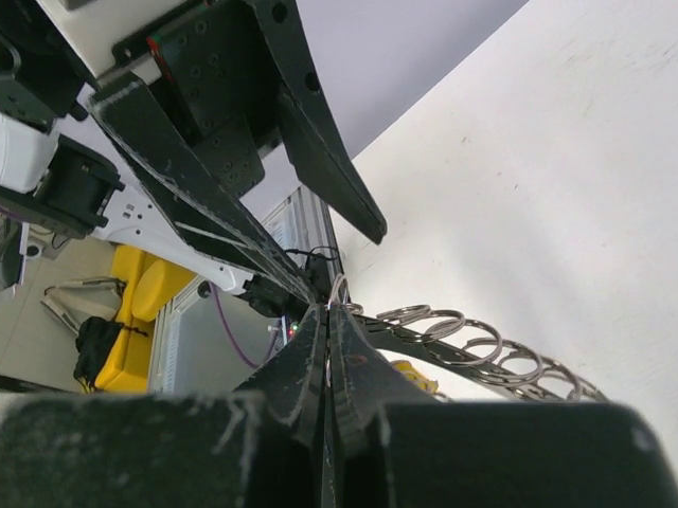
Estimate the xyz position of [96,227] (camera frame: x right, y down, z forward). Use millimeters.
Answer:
(-274, -30, 510)

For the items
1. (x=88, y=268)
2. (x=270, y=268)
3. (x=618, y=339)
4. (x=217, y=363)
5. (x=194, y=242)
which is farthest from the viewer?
(x=88, y=268)

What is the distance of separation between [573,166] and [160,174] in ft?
1.560

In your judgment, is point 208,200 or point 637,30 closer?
point 208,200

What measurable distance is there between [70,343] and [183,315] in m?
1.962

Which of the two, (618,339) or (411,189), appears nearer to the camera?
(618,339)

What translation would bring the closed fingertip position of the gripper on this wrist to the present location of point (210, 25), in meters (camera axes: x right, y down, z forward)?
(-0.048, -0.109, 0.031)

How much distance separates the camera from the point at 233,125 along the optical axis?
215 mm

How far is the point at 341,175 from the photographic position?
21.0 cm

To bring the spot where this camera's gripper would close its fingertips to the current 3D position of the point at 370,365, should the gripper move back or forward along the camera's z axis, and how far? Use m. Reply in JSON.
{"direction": "back", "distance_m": 0.057}

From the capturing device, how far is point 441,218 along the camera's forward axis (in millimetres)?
619

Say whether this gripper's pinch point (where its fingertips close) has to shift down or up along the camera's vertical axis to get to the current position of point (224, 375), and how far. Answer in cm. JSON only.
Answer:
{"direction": "down", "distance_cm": 20.0}

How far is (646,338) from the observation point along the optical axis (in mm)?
386

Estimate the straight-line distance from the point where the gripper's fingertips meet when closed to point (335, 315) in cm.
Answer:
2.0

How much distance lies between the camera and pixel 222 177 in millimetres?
230

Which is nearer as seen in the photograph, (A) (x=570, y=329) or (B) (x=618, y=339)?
(B) (x=618, y=339)

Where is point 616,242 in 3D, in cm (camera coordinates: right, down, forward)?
(26.6, -1.1, 44.0)

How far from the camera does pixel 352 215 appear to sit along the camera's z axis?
0.225 meters

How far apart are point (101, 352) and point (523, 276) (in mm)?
2444

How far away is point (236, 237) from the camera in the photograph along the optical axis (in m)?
0.198

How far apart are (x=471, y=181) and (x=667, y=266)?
26.1cm

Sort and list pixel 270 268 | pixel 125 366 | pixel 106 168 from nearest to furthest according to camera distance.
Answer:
pixel 270 268 → pixel 106 168 → pixel 125 366

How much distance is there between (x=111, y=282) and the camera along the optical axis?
8.925 feet

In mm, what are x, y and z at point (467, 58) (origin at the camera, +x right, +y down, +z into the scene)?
(205, -313, 733)

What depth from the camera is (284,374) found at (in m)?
0.087

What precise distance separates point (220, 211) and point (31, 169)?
362 millimetres

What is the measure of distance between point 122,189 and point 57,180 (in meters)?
0.066
